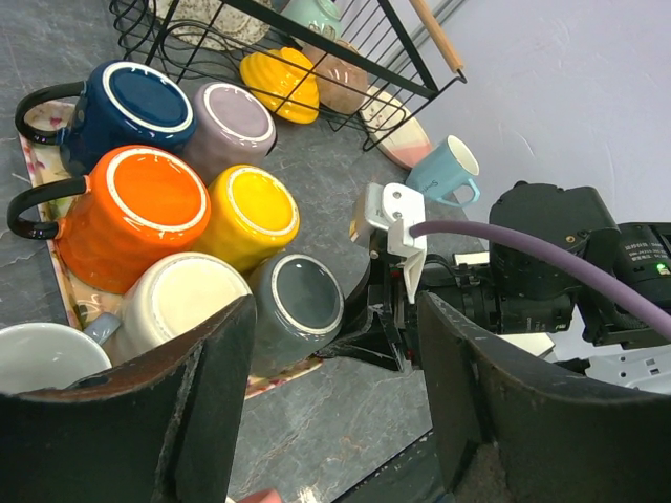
camera proximity pixel (247, 456) vs pixel (9, 368)	pixel (9, 368)
distance from pixel (419, 482) to pixel (492, 169)	639 millimetres
camera depth of pixel (419, 482)	430 millimetres
distance from pixel (45, 303) to pixel (13, 81)	210 millimetres
